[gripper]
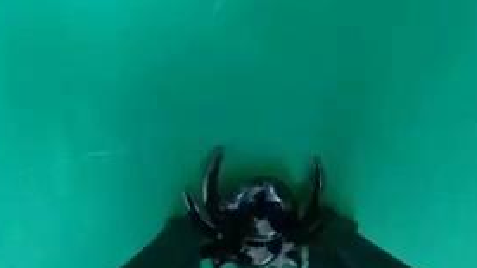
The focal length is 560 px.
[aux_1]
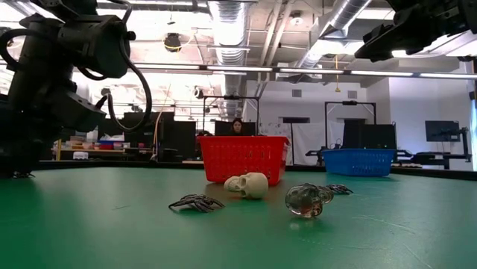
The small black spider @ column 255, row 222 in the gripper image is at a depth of 10.3 cm.
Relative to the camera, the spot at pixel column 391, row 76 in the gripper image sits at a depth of 9.9 cm.
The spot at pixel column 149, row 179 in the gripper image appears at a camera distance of 10.3 cm.
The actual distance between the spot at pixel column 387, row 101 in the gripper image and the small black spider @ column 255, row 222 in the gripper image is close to 3.2 cm.
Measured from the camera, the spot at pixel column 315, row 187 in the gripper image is 10.6 cm away.
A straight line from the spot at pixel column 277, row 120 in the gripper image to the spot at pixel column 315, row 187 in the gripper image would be 1.5 cm long.
